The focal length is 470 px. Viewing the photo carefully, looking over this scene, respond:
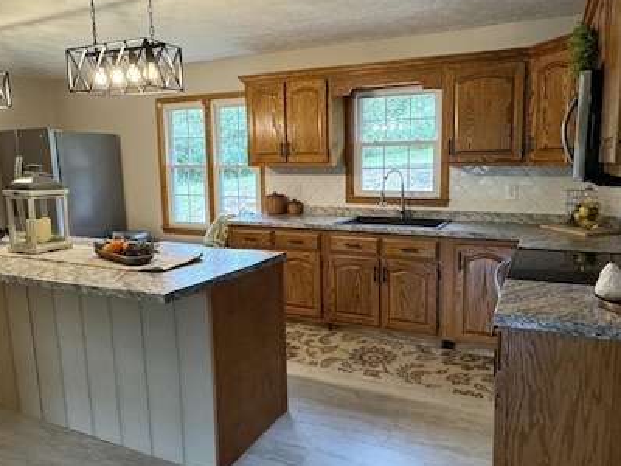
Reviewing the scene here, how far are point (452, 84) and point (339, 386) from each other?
2.28 meters

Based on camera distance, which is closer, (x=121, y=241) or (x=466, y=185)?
(x=121, y=241)

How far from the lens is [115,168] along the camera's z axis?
532cm

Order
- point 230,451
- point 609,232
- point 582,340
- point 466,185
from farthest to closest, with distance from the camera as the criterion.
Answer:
point 466,185
point 609,232
point 230,451
point 582,340

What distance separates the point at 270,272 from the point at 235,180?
257cm

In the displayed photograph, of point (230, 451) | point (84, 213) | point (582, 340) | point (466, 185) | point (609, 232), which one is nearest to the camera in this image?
point (582, 340)

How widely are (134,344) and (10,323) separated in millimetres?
954

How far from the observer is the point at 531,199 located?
11.5ft

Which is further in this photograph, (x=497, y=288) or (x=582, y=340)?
(x=497, y=288)

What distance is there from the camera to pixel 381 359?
3268 mm

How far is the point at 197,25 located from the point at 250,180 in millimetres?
1651

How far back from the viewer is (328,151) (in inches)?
153

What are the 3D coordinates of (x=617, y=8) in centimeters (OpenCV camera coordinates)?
(100, -73, 144)

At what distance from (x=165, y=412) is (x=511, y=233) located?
237cm

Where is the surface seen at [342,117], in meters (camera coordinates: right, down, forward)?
(0.29, -1.02, 4.06)

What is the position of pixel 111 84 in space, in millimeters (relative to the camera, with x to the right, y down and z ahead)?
(-941, -707, 2259)

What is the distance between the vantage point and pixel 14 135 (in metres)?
4.87

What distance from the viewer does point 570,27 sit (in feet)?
10.5

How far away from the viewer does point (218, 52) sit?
4.34 m

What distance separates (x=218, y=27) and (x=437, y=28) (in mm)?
1678

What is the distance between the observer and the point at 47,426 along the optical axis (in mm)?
2618

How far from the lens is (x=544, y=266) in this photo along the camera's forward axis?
214 cm

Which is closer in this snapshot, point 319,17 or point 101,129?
point 319,17
